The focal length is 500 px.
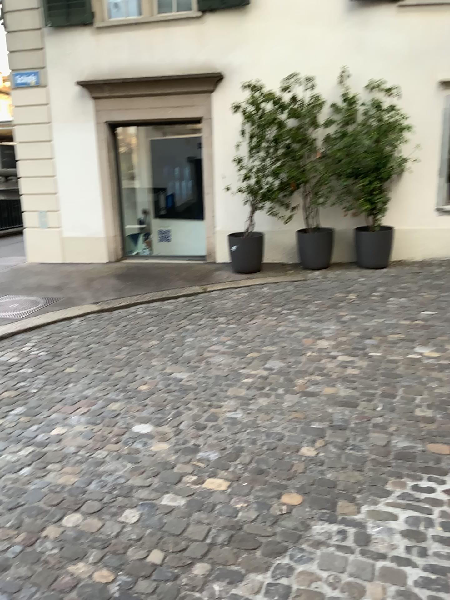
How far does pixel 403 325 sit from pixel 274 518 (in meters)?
2.90

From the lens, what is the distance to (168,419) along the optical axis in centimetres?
314

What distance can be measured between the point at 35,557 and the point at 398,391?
2344 millimetres

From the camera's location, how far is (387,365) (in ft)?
12.3

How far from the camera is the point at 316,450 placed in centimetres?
269

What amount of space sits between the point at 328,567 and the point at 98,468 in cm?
131

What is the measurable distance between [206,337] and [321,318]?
1.18 m

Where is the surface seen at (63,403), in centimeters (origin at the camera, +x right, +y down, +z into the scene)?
(-113, 73, 348)

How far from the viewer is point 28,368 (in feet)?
13.8

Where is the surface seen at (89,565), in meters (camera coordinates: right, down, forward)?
(-0.55, 1.07, 2.01)

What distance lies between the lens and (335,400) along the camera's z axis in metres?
3.23

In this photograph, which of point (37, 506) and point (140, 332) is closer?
point (37, 506)

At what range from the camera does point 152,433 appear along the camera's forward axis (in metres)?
2.98

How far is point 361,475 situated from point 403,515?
315 mm

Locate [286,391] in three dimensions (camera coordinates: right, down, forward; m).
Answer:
(0.41, 0.64, 3.42)

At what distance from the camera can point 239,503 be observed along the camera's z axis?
2301mm

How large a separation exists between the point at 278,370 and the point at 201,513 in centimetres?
167

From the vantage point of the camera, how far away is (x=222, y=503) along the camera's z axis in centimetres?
231

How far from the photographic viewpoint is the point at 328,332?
453cm
